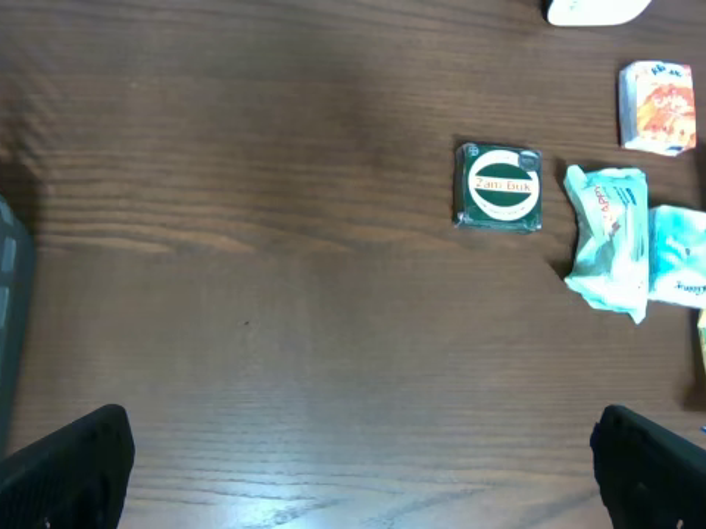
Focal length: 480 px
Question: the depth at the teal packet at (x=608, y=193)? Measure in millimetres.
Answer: 369 mm.

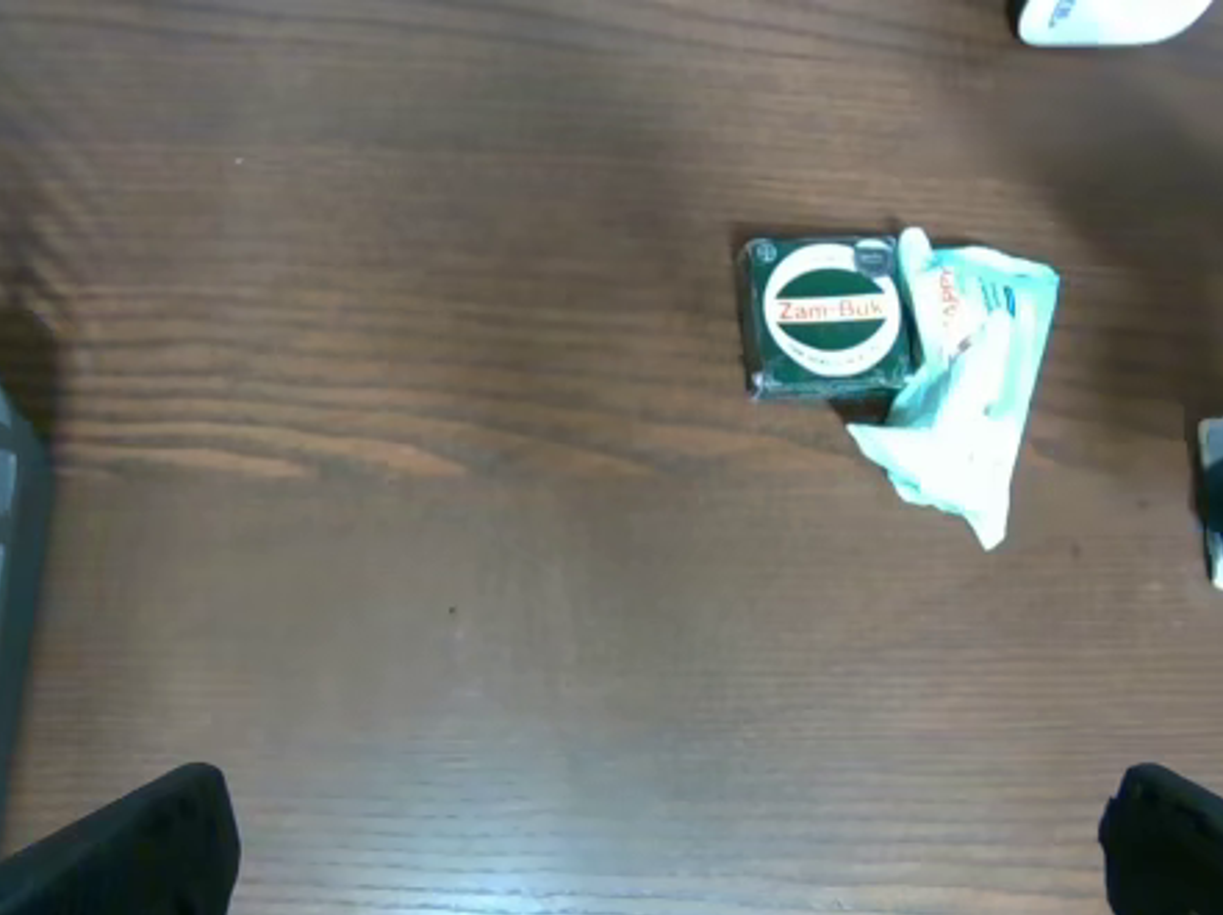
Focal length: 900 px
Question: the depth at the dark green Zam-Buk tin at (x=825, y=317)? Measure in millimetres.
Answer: 362 mm.

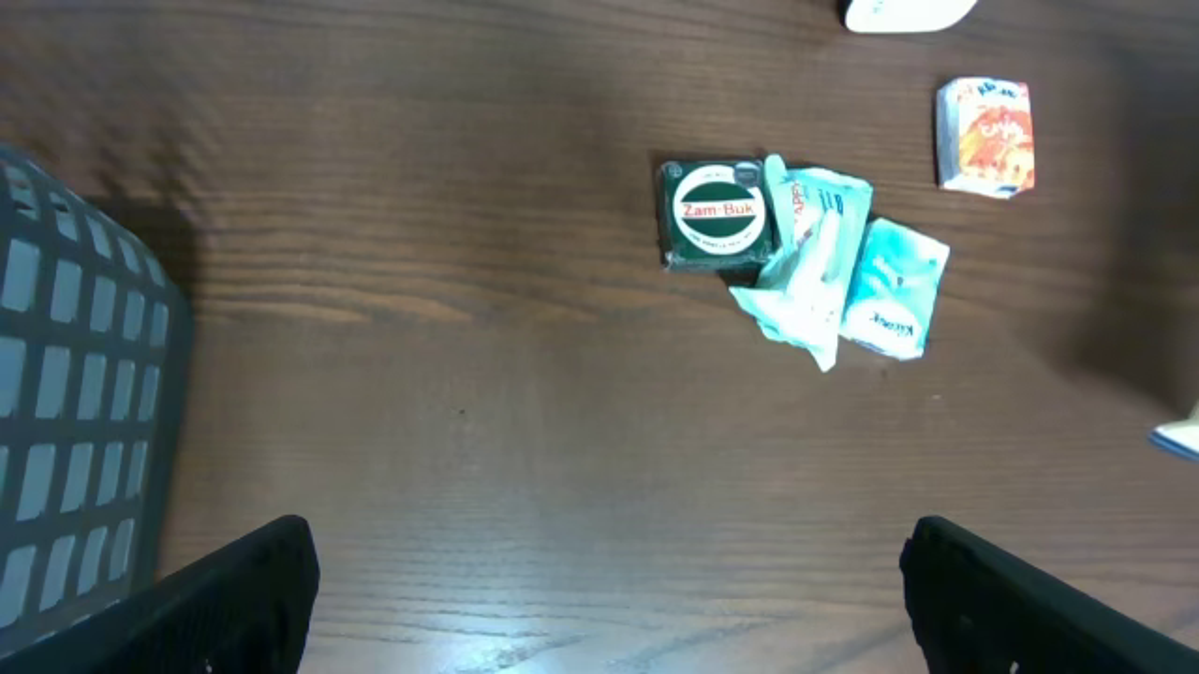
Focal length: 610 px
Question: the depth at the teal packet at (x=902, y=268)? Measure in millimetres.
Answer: 363 mm.

